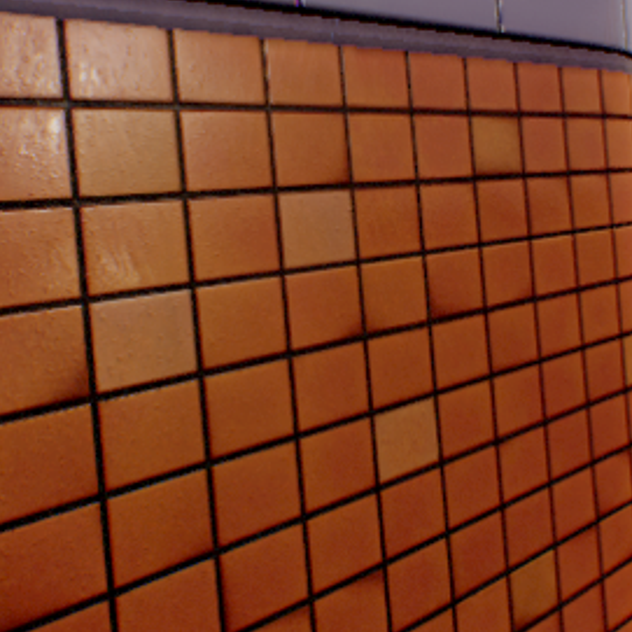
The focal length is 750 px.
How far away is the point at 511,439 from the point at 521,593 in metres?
0.46

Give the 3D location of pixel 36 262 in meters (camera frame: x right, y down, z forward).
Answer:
(-0.52, -0.11, 1.50)

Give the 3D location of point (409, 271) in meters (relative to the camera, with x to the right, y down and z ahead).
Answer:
(0.26, -0.13, 2.01)

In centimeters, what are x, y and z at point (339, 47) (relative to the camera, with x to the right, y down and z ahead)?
(6, -69, 184)

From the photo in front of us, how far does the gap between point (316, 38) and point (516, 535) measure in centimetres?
156

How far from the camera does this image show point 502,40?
2.19 metres

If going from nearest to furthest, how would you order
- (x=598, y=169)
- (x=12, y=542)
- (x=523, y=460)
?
(x=12, y=542)
(x=523, y=460)
(x=598, y=169)

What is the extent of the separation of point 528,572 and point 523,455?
0.35m

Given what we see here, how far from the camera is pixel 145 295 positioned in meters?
1.62

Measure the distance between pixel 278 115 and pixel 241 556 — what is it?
1.01m

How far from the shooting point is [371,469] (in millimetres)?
1979

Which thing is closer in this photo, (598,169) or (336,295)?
(336,295)

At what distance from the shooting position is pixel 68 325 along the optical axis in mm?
1547

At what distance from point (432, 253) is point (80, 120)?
974 millimetres

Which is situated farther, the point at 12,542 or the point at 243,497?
the point at 243,497

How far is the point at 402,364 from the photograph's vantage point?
2.01m

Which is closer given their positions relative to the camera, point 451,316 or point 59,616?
point 59,616

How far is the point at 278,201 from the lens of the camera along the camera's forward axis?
5.82ft

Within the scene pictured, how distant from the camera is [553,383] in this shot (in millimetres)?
2365

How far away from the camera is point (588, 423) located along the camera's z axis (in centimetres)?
247

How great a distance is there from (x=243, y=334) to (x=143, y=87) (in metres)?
0.58

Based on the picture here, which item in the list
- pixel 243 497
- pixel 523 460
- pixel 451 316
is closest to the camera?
pixel 243 497

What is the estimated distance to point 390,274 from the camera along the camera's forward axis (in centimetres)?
197
